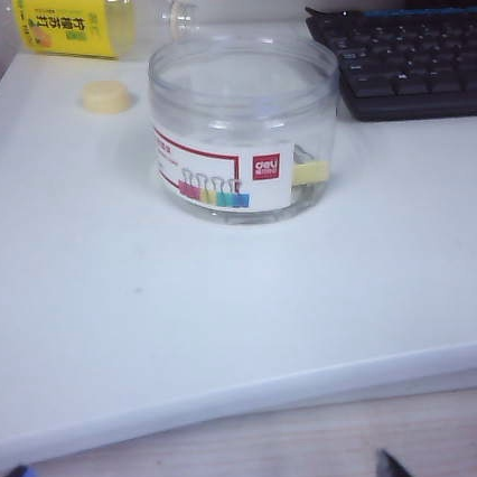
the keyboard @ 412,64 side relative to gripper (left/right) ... Right
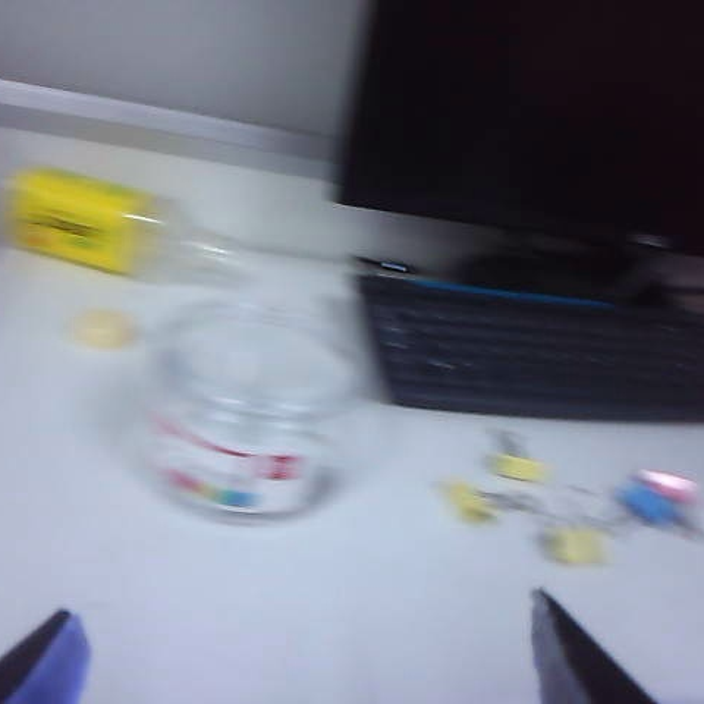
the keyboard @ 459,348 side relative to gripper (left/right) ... Right
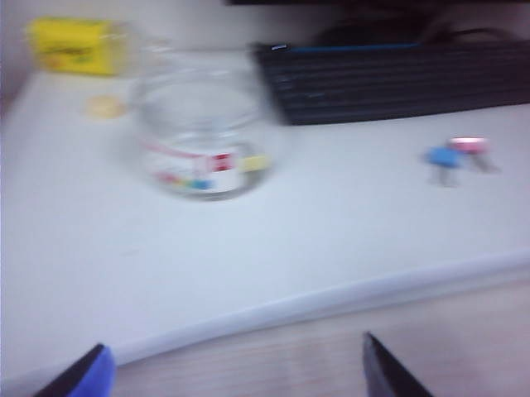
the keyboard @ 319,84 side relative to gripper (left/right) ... Right
